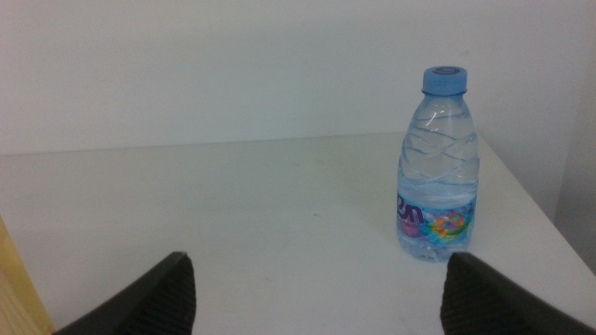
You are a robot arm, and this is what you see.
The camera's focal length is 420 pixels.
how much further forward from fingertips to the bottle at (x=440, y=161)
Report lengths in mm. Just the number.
217
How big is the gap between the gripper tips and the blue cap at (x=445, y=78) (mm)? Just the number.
241
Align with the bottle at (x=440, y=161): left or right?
right
